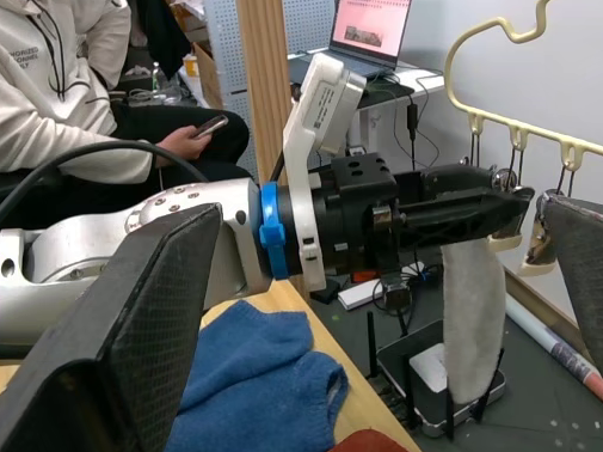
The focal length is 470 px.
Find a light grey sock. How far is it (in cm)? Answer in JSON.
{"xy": [474, 274], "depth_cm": 27.4}
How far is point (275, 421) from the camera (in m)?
0.364
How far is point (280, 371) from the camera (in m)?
0.407
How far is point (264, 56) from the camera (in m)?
0.501
